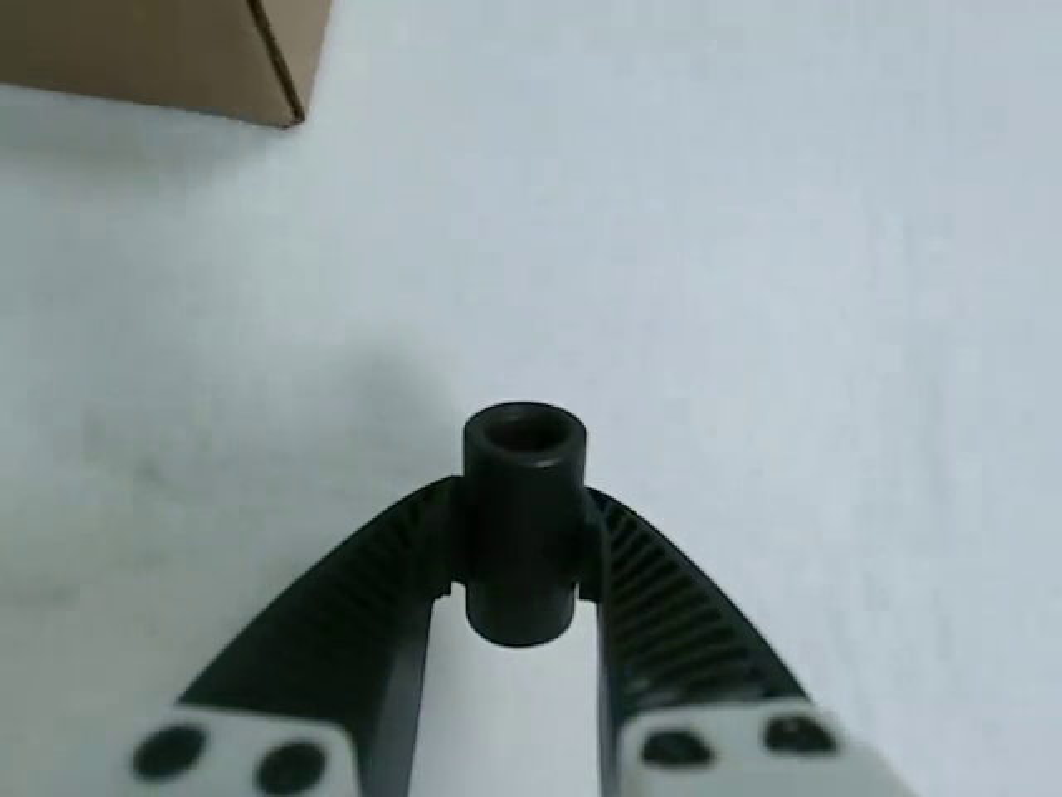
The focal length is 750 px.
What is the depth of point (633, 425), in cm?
17.6
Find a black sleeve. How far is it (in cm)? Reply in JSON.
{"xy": [523, 522], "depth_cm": 11.9}
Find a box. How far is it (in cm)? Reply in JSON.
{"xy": [168, 50], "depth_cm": 16.9}
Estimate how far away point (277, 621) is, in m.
0.095
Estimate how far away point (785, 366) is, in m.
0.183
